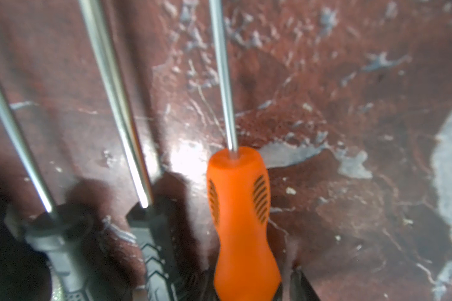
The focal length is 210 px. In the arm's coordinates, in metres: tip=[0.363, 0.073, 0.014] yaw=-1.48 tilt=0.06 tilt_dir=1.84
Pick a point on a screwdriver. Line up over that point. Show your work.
Screwdriver: at (248, 276)
Where the gripper would land: (252, 281)
Gap right in the image: about -0.001 m
Gap up in the image: about 0.025 m
Image right, in the arm's axes = (cos(yaw), sin(yaw)) = (cos(-1.48), sin(-1.48)) = (0.091, -0.996)
Image up, in the arm's axes = (-sin(yaw), cos(yaw)) = (0.996, 0.091)
Move = gap right * image right + gap up * image up = -0.001 * (0.091, -0.996) + 0.025 * (0.996, 0.091) = (0.025, 0.003) m
New position = tip + move = (0.363, 0.073) + (0.025, 0.003) = (0.388, 0.076) m
Distance to move = sqrt(0.025^2 + 0.003^2) = 0.025 m
Lined up before moving (within 0.02 m)? 0.025 >= 0.02, so no
